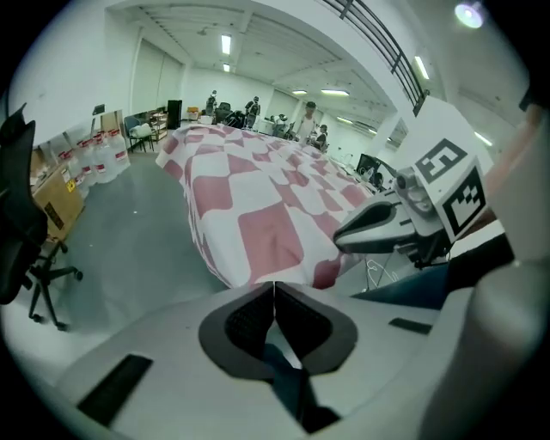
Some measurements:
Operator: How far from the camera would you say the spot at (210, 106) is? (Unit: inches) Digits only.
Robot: 160.5
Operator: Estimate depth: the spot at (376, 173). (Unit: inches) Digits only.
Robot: 76.5
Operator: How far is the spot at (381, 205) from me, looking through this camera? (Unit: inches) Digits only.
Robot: 5.8
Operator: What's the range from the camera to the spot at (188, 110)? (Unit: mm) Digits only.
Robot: 4243
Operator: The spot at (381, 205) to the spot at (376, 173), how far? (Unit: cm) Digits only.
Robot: 264.1
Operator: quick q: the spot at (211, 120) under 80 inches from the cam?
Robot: No.
